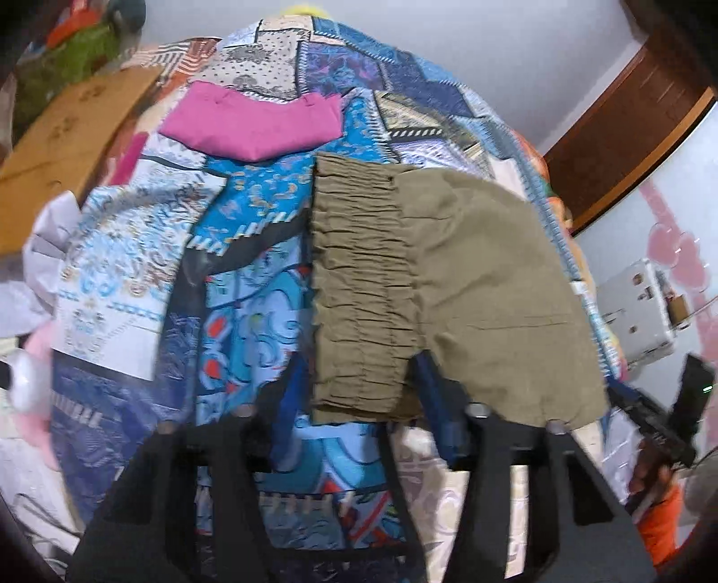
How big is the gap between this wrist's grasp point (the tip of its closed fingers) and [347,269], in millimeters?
44

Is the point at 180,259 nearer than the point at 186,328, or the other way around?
the point at 186,328

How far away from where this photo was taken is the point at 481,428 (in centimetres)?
6.5

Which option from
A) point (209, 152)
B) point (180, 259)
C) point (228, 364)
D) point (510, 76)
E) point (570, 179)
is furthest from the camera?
point (570, 179)

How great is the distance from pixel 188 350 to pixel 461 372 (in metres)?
0.18

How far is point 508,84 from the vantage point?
1.27 meters

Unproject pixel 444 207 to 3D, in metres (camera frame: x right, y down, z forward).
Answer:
(0.056, -0.054, 0.173)

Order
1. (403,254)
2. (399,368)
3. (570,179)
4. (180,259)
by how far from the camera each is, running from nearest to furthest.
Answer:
(399,368)
(403,254)
(180,259)
(570,179)

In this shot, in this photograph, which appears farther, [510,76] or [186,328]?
[510,76]

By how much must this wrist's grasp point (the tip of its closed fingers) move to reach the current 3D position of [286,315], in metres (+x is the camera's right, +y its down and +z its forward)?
(-0.041, -0.020, 0.021)

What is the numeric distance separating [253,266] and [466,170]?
11.01 inches

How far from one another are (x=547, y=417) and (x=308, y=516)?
5.69 inches

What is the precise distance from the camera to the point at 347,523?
90 millimetres

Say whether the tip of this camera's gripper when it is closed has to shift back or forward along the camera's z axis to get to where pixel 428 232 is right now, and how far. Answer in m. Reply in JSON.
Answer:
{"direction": "forward", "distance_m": 0.024}

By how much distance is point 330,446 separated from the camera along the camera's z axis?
11.4 centimetres

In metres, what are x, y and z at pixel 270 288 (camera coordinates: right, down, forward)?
(-0.058, 0.000, 0.171)

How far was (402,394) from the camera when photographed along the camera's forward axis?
0.367 feet

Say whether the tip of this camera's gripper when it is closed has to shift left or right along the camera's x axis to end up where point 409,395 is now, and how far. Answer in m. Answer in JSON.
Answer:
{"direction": "right", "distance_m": 0.022}

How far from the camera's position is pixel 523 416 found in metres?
0.12

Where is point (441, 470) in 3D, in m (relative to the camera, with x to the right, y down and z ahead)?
(0.040, 0.089, 0.110)

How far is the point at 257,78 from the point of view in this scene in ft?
1.19

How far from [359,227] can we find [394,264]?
2.8 centimetres

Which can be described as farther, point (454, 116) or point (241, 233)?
point (454, 116)

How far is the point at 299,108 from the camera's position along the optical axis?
338 mm

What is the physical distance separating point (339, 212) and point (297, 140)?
0.21 metres

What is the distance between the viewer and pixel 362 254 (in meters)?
0.14

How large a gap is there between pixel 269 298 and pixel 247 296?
34 millimetres
